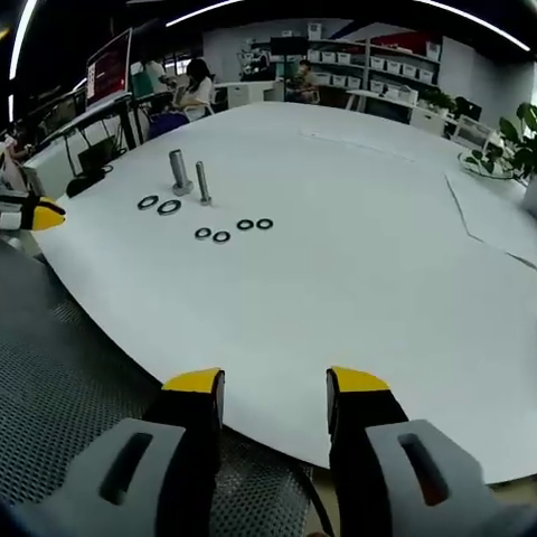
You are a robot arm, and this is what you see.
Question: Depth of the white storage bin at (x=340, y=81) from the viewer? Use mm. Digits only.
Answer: 3494

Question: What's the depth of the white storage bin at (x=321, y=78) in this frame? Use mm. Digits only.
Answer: 3646

